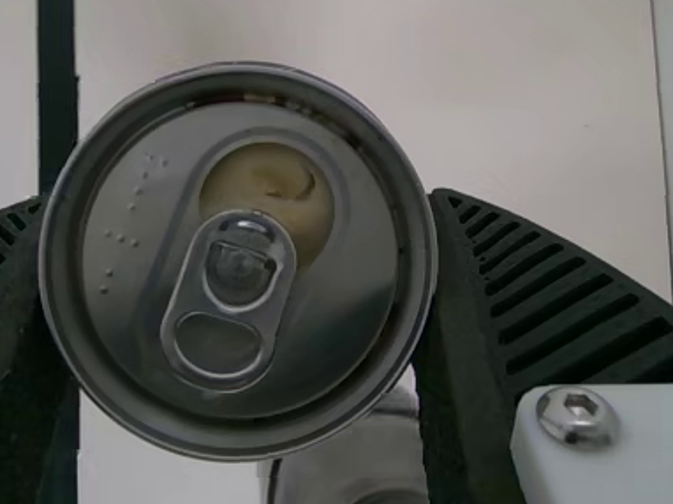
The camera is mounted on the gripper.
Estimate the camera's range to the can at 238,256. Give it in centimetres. Approx. 9.1 cm.
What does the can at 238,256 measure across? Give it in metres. Approx. 0.053 m.
